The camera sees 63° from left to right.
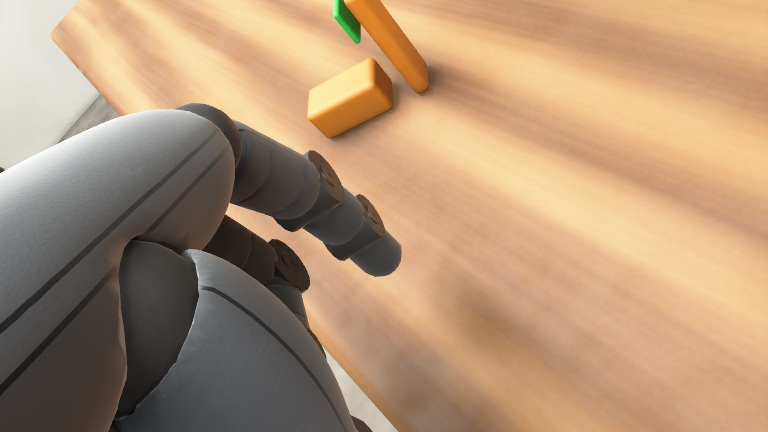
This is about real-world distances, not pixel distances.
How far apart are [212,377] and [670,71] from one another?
0.203 m

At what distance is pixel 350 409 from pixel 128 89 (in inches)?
33.32

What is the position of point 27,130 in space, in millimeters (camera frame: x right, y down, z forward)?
(-1589, -381, 2796)

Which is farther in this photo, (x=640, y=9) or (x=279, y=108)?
(x=279, y=108)

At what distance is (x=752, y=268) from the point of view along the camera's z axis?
17.5 cm

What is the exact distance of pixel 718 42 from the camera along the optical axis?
220 mm

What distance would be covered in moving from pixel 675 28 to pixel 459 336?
14.0 cm

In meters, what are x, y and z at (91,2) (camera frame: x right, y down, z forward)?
(-0.340, -0.248, 0.730)

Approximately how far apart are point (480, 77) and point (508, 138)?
0.140ft

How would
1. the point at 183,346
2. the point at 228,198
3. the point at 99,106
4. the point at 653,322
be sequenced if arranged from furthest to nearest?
the point at 99,106, the point at 653,322, the point at 228,198, the point at 183,346

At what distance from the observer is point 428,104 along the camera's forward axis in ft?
0.955

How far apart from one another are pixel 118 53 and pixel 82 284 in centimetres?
57.0

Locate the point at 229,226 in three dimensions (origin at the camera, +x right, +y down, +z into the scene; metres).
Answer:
(-0.039, 0.003, 0.159)

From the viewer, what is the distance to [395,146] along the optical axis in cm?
28.8

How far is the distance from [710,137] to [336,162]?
0.543 ft

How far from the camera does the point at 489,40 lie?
11.45 inches

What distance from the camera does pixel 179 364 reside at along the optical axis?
8.1 cm

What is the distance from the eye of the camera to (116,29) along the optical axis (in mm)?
621

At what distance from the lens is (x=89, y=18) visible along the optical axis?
698mm

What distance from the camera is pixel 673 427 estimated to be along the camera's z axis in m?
0.165

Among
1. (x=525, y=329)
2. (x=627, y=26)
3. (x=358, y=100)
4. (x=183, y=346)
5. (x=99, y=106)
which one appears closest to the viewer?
(x=183, y=346)

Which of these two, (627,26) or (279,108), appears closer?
(627,26)

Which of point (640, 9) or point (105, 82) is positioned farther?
point (105, 82)
